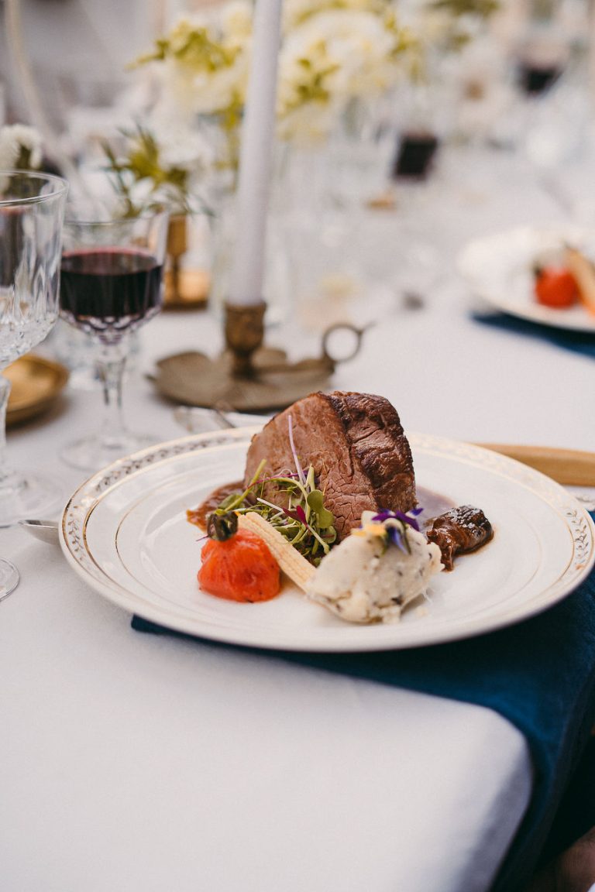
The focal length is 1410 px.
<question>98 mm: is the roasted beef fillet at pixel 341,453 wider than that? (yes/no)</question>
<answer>no</answer>
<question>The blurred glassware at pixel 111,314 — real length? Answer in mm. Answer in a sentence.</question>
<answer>At its longest, the blurred glassware at pixel 111,314 measures roughly 147 mm.</answer>
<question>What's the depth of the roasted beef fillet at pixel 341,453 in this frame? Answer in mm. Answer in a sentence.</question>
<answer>By my estimate, the roasted beef fillet at pixel 341,453 is 675 mm from the camera.</answer>
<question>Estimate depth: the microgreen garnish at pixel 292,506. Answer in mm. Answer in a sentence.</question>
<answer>The range from the camera to the microgreen garnish at pixel 292,506 is 685 mm.</answer>
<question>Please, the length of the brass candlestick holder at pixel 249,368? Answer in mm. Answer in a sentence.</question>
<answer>At its longest, the brass candlestick holder at pixel 249,368 measures roughly 136 mm.</answer>
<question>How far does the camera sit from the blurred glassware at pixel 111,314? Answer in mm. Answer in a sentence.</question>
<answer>The blurred glassware at pixel 111,314 is at a depth of 819 mm.</answer>
